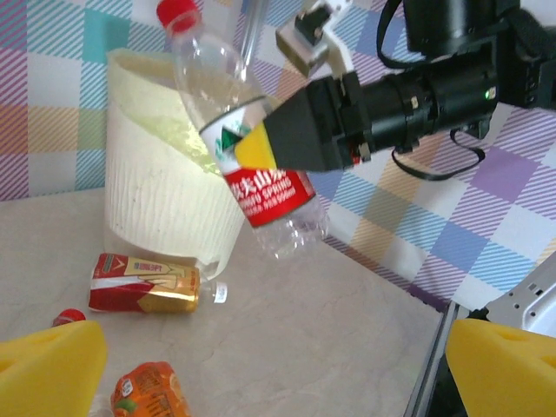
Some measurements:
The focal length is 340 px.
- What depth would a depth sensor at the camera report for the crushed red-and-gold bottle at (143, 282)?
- Maybe 44.0 cm.
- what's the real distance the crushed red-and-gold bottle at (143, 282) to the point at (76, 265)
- 15.0 cm
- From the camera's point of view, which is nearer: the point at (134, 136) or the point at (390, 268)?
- Closer: the point at (134, 136)
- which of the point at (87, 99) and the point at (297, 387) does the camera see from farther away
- The point at (87, 99), by depth.
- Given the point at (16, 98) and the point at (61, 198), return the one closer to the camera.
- The point at (16, 98).
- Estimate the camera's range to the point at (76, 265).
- The depth is 51.3 cm.
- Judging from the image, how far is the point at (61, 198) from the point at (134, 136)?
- About 34.4 cm, straight-line.
